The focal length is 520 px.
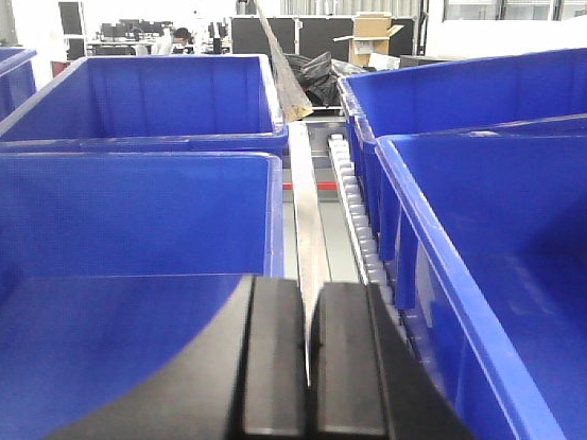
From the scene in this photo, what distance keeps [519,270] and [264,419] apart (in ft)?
2.139

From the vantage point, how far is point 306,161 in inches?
37.67

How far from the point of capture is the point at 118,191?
58.8 centimetres

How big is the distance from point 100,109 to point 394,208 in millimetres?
672

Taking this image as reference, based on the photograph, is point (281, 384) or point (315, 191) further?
point (315, 191)

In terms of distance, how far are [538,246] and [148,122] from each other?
74.1 cm

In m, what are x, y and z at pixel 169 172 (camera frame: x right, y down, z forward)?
(-0.138, -0.053, 0.581)

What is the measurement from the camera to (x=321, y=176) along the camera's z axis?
1063 millimetres

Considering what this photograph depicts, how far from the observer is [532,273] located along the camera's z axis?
0.658 metres

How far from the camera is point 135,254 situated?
62.6 cm

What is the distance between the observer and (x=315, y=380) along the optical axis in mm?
87

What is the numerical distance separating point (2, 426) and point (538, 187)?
2.037 feet

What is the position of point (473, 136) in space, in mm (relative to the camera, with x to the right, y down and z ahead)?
(215, -100, 623)

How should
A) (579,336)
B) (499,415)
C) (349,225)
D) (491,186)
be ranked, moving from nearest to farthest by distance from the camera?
(499,415), (579,336), (491,186), (349,225)

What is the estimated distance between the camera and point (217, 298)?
60.1 centimetres

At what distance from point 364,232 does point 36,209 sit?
43.5 centimetres

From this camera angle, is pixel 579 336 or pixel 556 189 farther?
pixel 556 189

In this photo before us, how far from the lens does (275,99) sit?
2.460 ft

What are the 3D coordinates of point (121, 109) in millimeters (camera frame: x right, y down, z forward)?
(-338, -217, 1030)

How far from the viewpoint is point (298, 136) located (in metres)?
1.083

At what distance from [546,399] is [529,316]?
4.86 inches

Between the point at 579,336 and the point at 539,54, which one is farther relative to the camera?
the point at 539,54

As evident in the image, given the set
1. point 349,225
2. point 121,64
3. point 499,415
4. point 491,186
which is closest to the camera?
point 499,415
